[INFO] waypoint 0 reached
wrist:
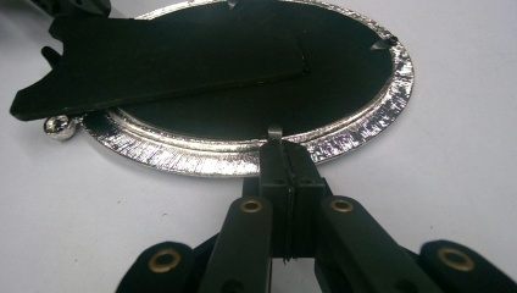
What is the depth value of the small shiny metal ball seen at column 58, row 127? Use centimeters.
Around 11.6 centimetres
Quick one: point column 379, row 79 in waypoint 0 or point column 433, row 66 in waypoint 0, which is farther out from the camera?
Point column 433, row 66 in waypoint 0
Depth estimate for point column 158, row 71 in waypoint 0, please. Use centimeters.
Around 11.4 centimetres
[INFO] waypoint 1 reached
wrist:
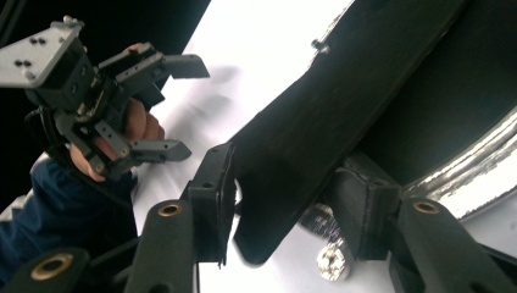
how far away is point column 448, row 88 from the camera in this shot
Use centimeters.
Around 10.3 centimetres
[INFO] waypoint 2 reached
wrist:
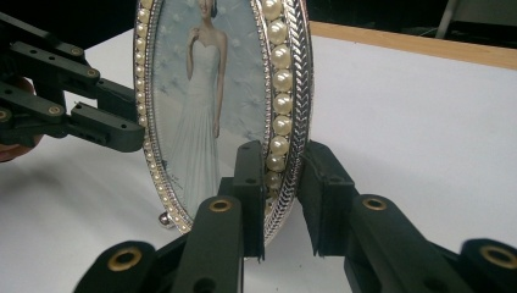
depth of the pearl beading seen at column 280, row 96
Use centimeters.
Around 8.9 centimetres
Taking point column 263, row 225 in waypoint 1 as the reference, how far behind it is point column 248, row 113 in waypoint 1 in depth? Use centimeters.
Around 12.3 centimetres
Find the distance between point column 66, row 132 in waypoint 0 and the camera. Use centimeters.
Around 11.8 centimetres
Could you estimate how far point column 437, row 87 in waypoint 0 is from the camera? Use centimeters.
Around 14.5 centimetres
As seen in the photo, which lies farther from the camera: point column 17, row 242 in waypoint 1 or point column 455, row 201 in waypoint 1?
Point column 17, row 242 in waypoint 1
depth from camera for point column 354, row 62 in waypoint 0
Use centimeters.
Around 13.2 centimetres
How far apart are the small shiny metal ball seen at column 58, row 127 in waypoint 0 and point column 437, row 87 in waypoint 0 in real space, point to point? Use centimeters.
Around 19.0 centimetres
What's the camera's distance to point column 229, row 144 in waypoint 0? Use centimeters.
Around 9.6 centimetres
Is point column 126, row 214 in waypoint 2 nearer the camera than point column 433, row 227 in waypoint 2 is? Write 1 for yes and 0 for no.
0
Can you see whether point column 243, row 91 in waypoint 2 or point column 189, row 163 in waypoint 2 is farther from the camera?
Point column 189, row 163 in waypoint 2
